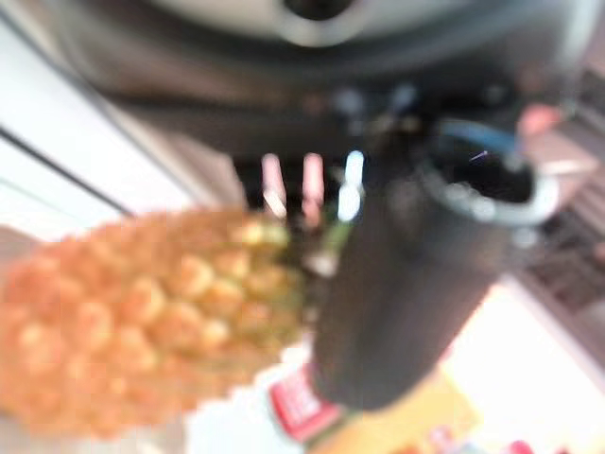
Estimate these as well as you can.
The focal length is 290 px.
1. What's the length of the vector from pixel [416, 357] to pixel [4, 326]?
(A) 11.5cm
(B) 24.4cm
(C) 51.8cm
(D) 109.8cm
(A)
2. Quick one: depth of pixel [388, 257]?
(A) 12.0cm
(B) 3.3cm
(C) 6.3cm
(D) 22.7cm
(C)
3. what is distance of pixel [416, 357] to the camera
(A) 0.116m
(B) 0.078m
(B)
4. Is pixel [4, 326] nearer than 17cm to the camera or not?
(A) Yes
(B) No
(A)
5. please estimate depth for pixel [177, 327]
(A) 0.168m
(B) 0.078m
(B)
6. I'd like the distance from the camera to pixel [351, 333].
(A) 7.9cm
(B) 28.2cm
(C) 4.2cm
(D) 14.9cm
(A)
